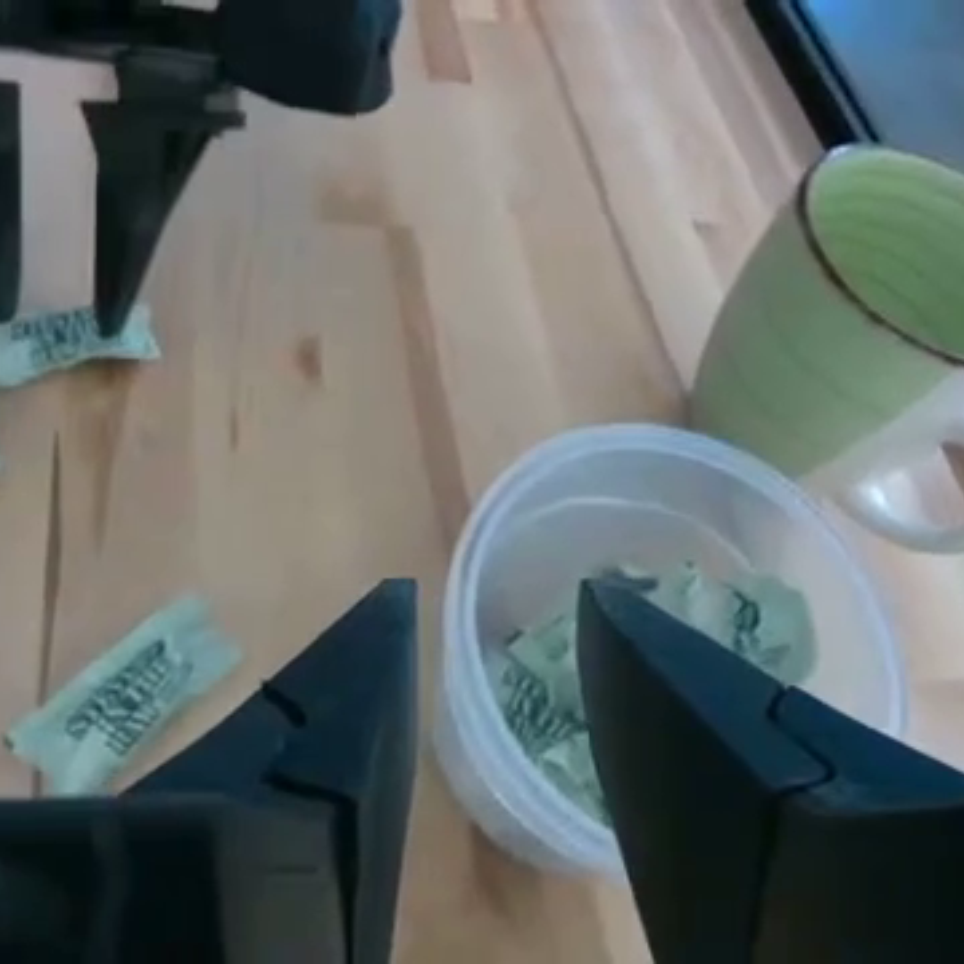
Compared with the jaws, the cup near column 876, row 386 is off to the right.
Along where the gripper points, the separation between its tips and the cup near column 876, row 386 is 0.14 metres.
